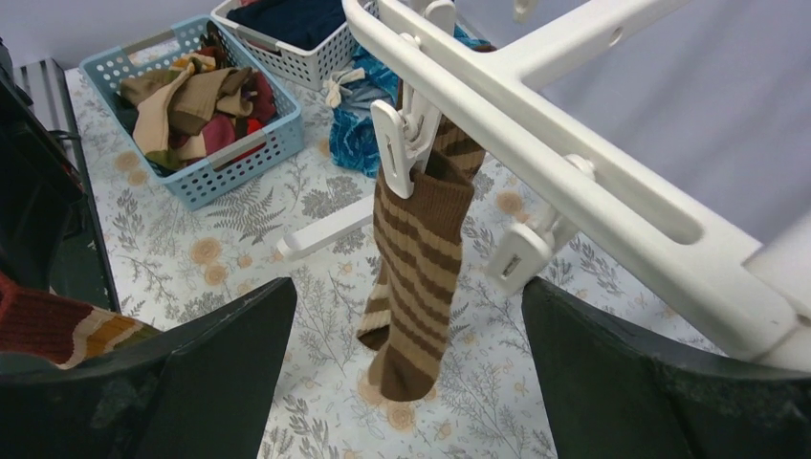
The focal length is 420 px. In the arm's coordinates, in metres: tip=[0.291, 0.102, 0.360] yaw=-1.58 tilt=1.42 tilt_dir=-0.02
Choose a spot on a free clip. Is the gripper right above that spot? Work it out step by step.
Free clip: at (514, 263)
Going straight down, the gripper lands at: (399, 386)
Error right in the image ≈ 0.033 m
Error up in the image ≈ -0.003 m
Image right, in the arm's axes = (cos(yaw), sin(yaw)) = (cos(-1.58), sin(-1.58)) = (-0.009, -1.000)
Image up, in the arm's axes = (-sin(yaw), cos(yaw)) = (1.000, -0.009)
Move = error right * image right + error up * image up = 0.033 * (-0.009, -1.000) + (-0.003) * (1.000, -0.009) = (-0.003, -0.033) m
Target = tip + move = (0.291, 0.102) + (-0.003, -0.033) = (0.288, 0.069) m
Length of the move = sqrt((-0.003)^2 + (-0.033)^2) = 0.033 m
Lined up (within 0.02 m)? 0.033 >= 0.02, so no
